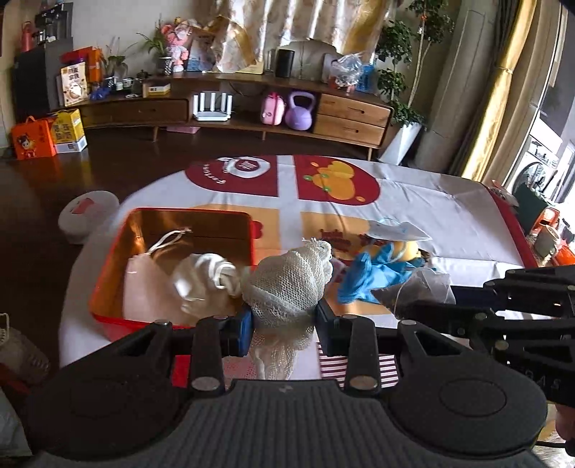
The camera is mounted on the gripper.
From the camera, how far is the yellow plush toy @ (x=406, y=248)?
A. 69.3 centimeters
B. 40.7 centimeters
B. 40.7 centimeters
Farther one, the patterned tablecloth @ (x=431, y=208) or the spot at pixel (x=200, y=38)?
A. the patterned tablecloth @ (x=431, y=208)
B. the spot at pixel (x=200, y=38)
B. the spot at pixel (x=200, y=38)
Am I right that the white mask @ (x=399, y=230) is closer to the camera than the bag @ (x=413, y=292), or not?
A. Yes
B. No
B. No
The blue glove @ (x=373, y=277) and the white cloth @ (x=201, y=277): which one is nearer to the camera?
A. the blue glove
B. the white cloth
B. the white cloth
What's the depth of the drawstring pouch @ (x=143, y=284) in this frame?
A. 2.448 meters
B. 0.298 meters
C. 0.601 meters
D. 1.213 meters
B. 0.298 meters
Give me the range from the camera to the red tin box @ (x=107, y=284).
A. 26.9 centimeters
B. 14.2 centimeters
A. 26.9 centimeters
